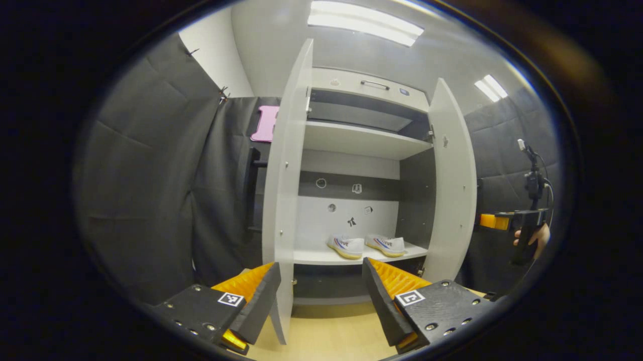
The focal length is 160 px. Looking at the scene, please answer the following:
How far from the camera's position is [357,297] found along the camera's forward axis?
0.518 m

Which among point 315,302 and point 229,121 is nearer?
point 315,302

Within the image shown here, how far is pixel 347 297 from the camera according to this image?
0.522 m

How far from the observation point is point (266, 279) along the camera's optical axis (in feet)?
0.344

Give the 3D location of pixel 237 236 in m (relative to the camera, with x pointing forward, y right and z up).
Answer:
(0.851, -0.522, -0.374)

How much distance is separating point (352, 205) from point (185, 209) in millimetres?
962

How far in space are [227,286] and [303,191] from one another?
67.0 centimetres

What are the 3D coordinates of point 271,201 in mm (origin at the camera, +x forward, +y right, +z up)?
(171, -56, -22)

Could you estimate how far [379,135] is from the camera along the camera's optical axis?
1.724ft

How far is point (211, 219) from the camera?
31.70 inches

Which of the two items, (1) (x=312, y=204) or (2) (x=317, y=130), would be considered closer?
(2) (x=317, y=130)

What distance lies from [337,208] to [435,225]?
17.75 inches

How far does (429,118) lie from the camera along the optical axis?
510mm

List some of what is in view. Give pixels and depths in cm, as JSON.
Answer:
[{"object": "shoe cabinet", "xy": [361, 89], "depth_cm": 50.8}]

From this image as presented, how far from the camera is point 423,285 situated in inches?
3.02

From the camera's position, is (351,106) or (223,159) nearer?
(351,106)

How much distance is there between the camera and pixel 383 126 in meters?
0.756

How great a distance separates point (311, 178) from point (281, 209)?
1.841ft
